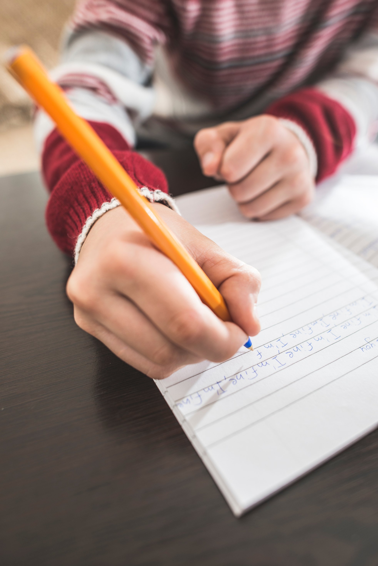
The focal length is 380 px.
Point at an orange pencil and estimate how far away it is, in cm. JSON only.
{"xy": [109, 172], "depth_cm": 12.5}
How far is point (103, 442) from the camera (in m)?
0.143
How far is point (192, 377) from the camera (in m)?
0.158
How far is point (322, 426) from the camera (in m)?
0.142
